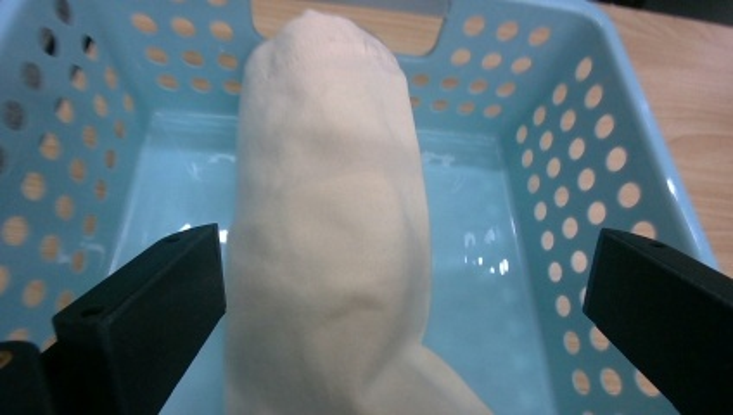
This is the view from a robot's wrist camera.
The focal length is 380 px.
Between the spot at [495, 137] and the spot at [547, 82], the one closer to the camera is the spot at [547, 82].
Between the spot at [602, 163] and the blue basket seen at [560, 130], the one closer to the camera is the spot at [602, 163].
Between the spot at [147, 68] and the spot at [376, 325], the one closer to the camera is the spot at [376, 325].
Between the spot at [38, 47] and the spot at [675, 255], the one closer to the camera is the spot at [675, 255].
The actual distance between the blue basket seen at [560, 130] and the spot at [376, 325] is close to 0.127 metres.
